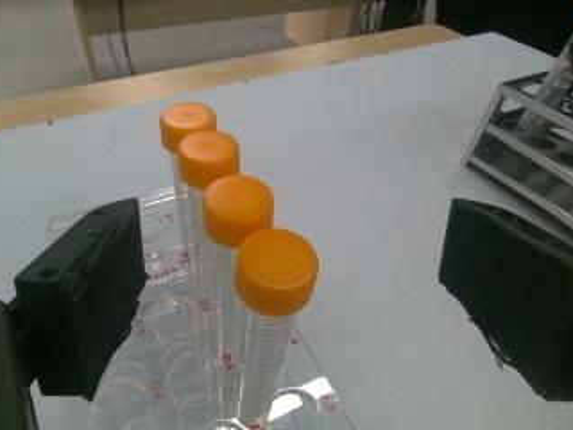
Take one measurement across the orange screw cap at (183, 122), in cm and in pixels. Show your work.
Real span ~ 2.1 cm
Endpoints: (161, 135), (209, 107)
Span in pixels = sqrt((209 - 161)**2 + (135 - 107)**2) = 56 px
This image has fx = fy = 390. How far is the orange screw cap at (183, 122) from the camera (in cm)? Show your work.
Distance from the camera = focal length * real span / span in pixels = 390 * 2.1 / 56 = 14.6 cm
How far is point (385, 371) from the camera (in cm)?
20.0
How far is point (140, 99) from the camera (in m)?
0.43
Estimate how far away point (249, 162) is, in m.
0.32
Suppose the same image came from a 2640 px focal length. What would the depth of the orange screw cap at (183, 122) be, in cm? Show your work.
Distance from the camera = focal length * real span / span in pixels = 2640 * 2.1 / 56 = 99.0 cm
